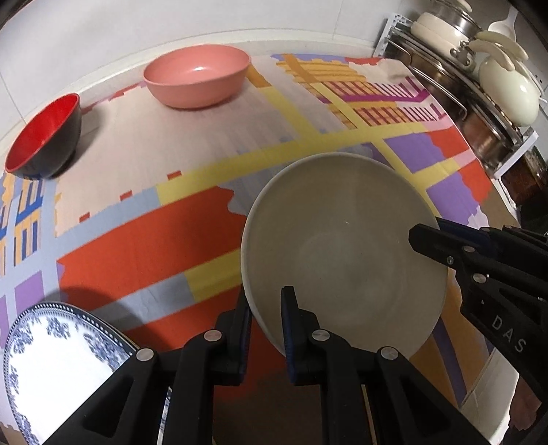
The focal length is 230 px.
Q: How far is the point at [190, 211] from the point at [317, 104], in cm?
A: around 21.5 cm
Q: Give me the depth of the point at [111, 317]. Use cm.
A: around 12.3 cm
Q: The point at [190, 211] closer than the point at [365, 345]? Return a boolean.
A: false
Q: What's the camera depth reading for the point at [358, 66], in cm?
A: around 37.0 cm
